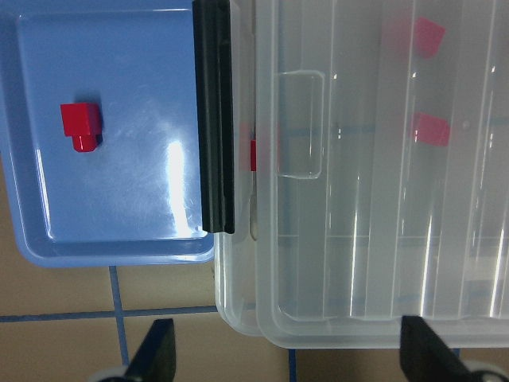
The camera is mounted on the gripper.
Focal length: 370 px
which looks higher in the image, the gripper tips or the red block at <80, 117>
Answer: the red block at <80, 117>
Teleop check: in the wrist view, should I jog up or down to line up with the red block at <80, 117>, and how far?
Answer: up by 11.6cm
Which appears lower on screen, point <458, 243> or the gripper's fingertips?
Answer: the gripper's fingertips
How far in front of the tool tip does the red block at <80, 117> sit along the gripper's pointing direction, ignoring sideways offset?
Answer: roughly 28.4cm
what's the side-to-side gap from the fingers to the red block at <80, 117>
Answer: left by 21.9cm
